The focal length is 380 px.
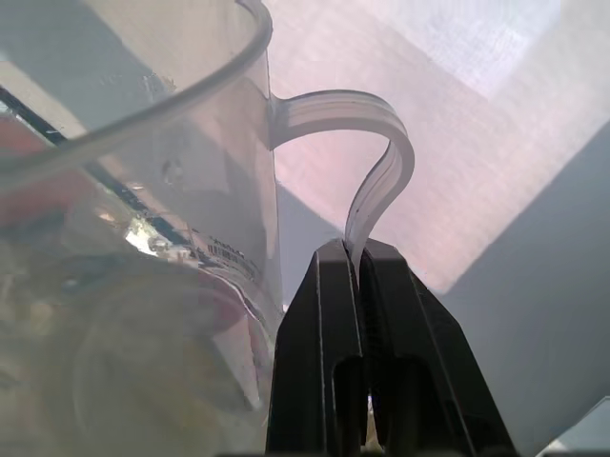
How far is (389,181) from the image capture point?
0.08m

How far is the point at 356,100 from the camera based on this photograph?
0.08 m

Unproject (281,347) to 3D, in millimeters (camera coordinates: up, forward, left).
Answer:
(-21, 66, 4)

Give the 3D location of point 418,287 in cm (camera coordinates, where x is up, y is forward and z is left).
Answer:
(-1.1, 7.4, -2.3)

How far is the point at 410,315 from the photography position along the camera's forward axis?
0.07 meters

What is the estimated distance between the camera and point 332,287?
7.5cm

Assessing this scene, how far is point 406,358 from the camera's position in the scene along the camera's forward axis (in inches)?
2.38

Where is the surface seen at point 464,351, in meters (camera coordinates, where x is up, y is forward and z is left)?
(-0.021, 0.064, -0.028)

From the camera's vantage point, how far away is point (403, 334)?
0.06 metres

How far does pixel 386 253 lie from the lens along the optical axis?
0.08 meters

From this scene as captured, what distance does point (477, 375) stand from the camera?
61mm

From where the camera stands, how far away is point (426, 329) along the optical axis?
0.06 metres
